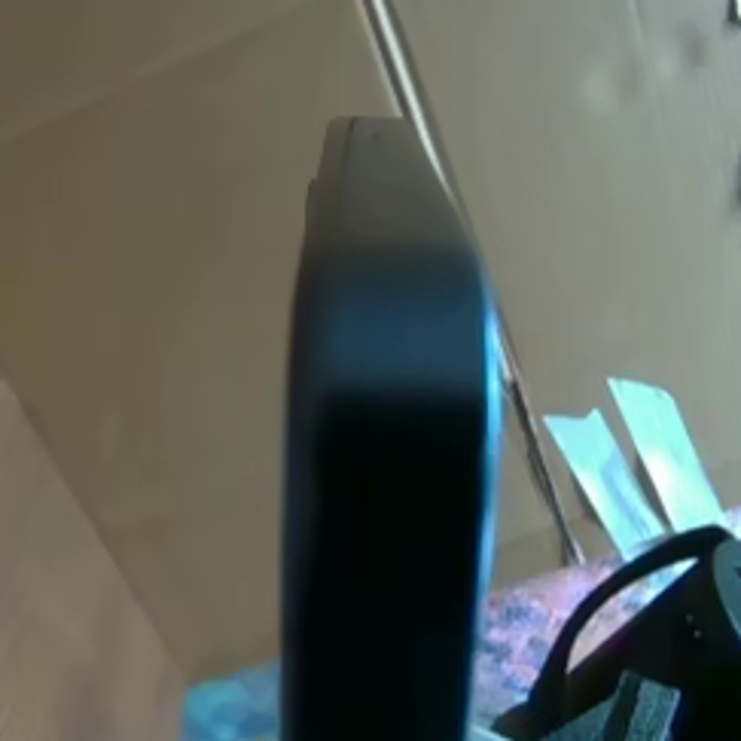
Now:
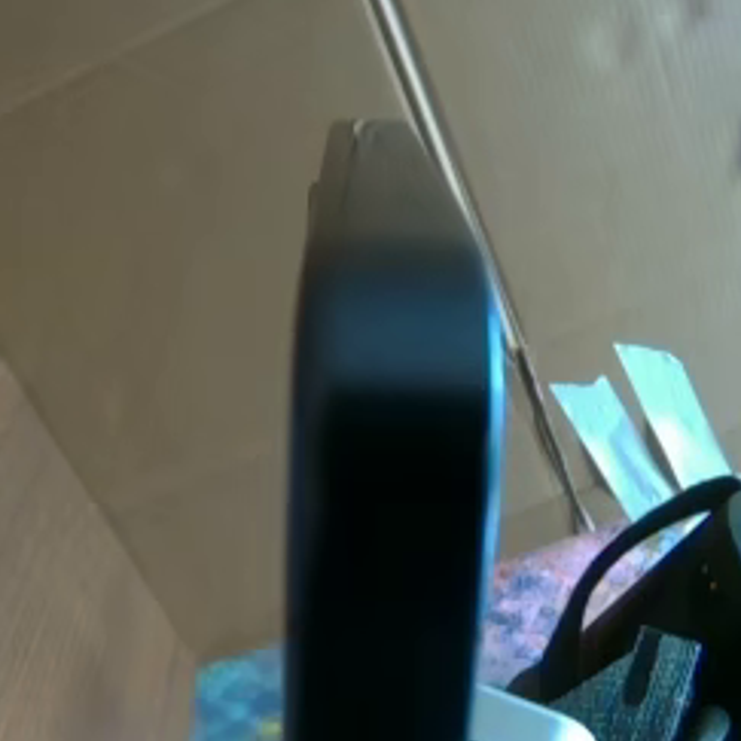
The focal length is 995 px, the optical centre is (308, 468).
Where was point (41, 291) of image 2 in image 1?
[44, 310]
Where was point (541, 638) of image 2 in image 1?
[529, 671]
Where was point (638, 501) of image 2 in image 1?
[628, 534]
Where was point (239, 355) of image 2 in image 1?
[237, 379]
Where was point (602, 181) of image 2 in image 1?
[599, 219]
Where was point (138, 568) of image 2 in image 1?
[131, 587]
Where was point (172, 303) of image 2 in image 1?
[173, 326]
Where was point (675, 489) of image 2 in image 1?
[664, 526]
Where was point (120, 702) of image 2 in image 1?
[109, 720]
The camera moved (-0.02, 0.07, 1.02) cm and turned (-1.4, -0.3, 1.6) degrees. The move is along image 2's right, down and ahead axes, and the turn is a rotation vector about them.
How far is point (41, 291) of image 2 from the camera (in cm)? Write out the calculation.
Same point in image 1: (44, 310)
Lens distortion: small
With the camera's turn undone = (44, 310) rotated by (1.4, 0.3, -1.6) degrees = (44, 293)
Disparity in x = 44 − 41 = 3 px, too small to triangulate
Estimated depth ≈ 89.6 cm
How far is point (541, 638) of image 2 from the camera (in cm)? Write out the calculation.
Same point in image 1: (529, 671)
Lens distortion: small
With the camera's turn undone = (529, 671) rotated by (1.4, 0.3, -1.6) degrees = (539, 640)
Disparity in x = 539 − 541 = -2 px, too small to triangulate
Estimated depth ≈ 109.6 cm
